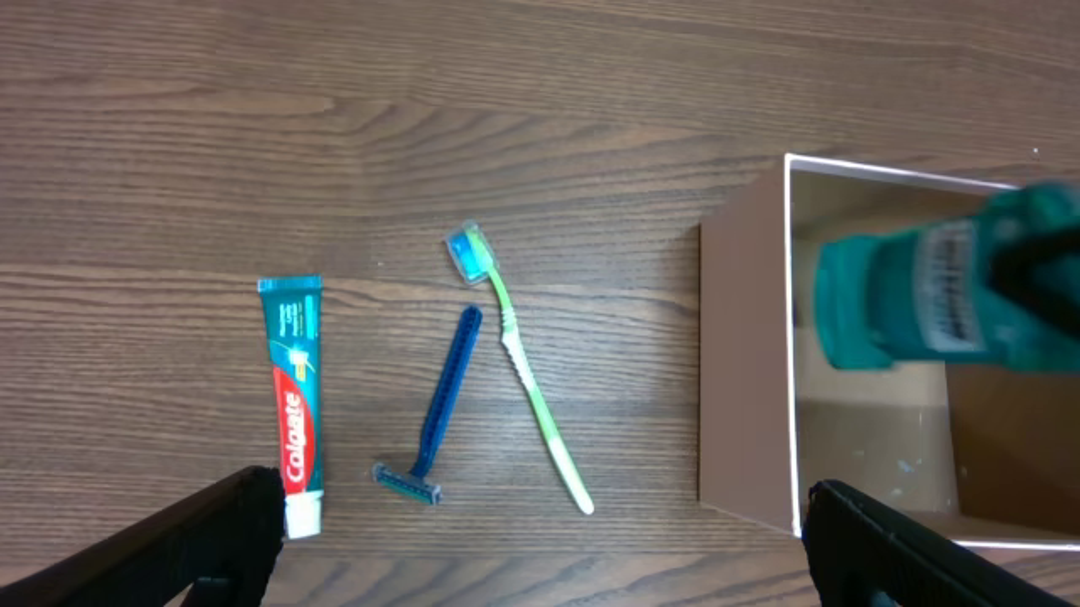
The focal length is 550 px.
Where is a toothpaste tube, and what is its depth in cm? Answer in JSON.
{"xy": [291, 294], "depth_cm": 31.9}
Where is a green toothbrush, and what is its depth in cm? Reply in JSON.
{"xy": [466, 243], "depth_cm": 33.7}
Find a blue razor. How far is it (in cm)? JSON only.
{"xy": [410, 486], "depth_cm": 30.9}
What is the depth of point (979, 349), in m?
0.223
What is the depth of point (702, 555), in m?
0.330
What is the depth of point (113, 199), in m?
0.323
